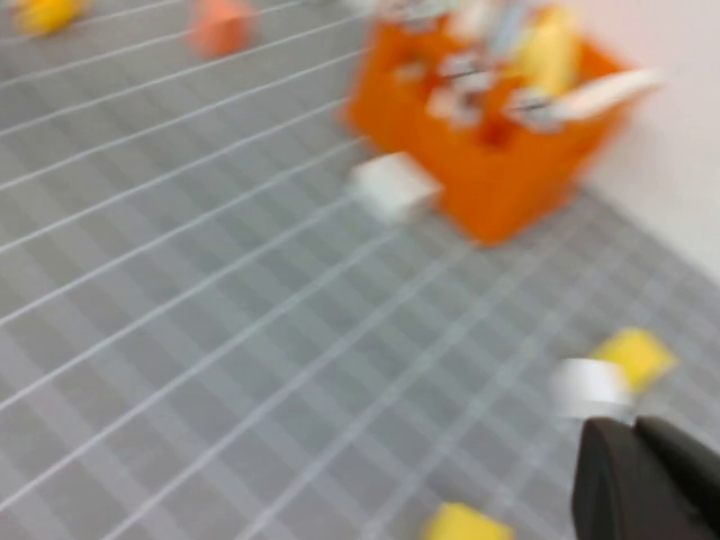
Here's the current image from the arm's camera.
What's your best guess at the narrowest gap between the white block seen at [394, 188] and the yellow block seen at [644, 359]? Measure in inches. 6.8
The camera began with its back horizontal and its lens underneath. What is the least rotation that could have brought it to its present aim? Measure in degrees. 44
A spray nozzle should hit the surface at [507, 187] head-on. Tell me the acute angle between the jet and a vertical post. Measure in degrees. 89
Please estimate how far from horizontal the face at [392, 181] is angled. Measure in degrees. 4
